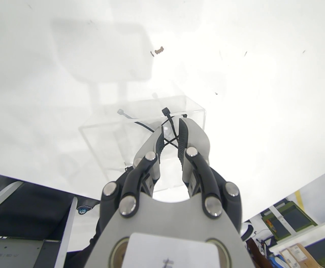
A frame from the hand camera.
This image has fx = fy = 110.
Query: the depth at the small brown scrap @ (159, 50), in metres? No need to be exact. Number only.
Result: 0.10
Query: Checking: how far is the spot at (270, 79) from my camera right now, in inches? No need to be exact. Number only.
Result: 5
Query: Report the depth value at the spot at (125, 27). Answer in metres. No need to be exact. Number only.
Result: 0.09
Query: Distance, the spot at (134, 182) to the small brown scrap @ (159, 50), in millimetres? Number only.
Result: 107
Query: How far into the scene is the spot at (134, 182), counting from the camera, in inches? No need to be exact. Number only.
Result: 3
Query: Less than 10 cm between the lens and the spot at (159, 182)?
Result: nope
